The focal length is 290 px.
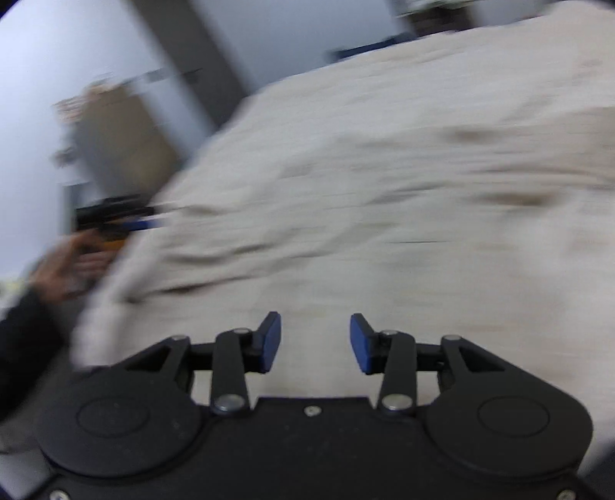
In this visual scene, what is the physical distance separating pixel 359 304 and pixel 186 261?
0.28 metres

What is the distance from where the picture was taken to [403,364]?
75 millimetres

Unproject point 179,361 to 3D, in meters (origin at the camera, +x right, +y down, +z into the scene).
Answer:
(-0.040, 0.031, 0.075)

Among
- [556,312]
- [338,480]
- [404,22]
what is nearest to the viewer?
[338,480]

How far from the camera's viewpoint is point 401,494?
1.29 inches

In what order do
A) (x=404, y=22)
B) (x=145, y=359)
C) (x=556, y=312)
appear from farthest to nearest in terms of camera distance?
(x=404, y=22) > (x=556, y=312) > (x=145, y=359)

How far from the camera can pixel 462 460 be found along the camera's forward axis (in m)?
0.04

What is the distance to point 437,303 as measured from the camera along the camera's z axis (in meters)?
0.21

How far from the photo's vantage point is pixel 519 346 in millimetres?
159

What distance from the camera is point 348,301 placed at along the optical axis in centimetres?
25.5

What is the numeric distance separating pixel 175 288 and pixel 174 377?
354mm

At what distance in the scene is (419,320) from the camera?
21.2 centimetres

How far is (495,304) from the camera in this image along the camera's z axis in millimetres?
188

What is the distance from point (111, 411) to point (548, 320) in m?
0.25

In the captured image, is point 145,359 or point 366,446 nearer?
point 366,446

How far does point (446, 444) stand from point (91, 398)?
7.8 centimetres

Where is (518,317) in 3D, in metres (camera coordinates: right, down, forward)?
(0.153, 0.045, 0.171)

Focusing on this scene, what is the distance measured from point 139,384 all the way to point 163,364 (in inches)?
0.91

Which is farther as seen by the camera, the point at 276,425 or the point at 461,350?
the point at 461,350

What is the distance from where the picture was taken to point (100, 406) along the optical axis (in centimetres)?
4.5

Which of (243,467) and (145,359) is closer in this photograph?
(243,467)

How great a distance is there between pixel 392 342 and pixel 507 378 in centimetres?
4.1

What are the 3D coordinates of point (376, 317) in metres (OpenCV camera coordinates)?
(0.052, 0.049, 0.231)
